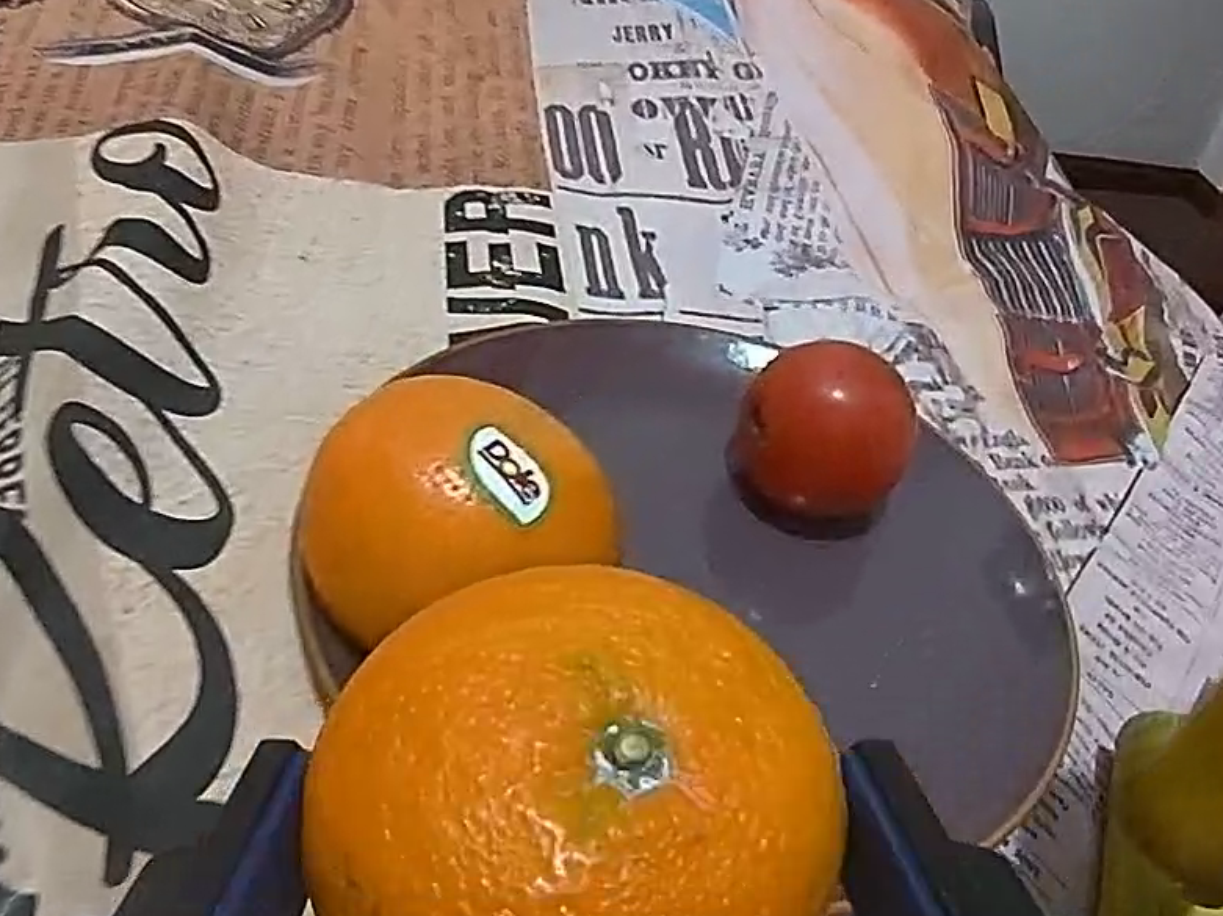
> If a cord tied at the lens exactly reached the smooth red tomato seen at (x=827, y=428), would it be too short for the small orange seen at (x=575, y=788)? Format: JSON
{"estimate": "no"}
> Compared with the smooth red tomato seen at (x=827, y=428), does the small orange seen at (x=575, y=788) have more room between it and the photo's bottom edge? Format: JSON
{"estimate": "no"}
> If a sideways scanning beam hits the small orange seen at (x=575, y=788) after the smooth red tomato seen at (x=827, y=428), is it travelling toward the right or left? Format: JSON
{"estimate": "left"}
> Which side of the smooth red tomato seen at (x=827, y=428) is the inner side, facing the small orange seen at (x=575, y=788), in the image, right or left? Format: JSON
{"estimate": "left"}
> Rotate the picture 90 degrees clockwise: which edge, bottom or top, is the grey-purple plate seen at (x=923, y=625) now closer to? Format: JSON
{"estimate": "bottom"}
> For which would a laser rangefinder at the camera measure a shorter light flight time: the smooth red tomato seen at (x=827, y=428) or the small orange seen at (x=575, y=788)? Format: JSON
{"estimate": "the small orange"}
